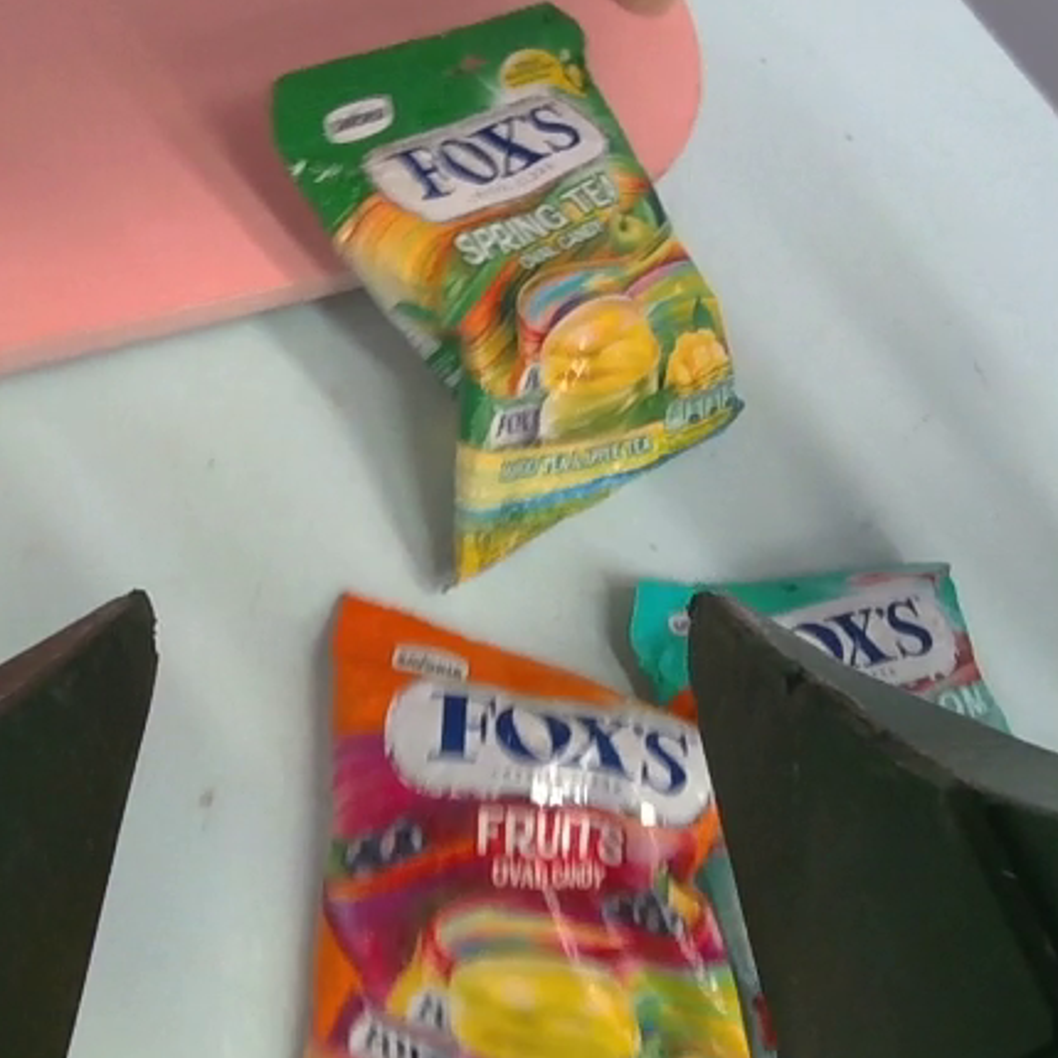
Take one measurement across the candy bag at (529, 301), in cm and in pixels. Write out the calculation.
True size ≈ 15.2 cm
Edges: (421, 41), (608, 489)
Apparent size = sqrt((608 - 421)^2 + (489 - 41)^2) = 485 px
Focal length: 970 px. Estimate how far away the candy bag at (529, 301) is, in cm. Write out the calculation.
Distance from the camera = focal length * true size / apparent size = 970 * 15.2 / 485 = 30.4 cm
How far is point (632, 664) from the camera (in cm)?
32.6
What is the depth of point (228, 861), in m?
0.271
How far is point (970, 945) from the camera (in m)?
0.073
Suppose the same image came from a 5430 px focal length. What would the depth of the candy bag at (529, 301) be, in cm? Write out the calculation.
Distance from the camera = focal length * true size / apparent size = 5430 * 15.2 / 485 = 170.2 cm
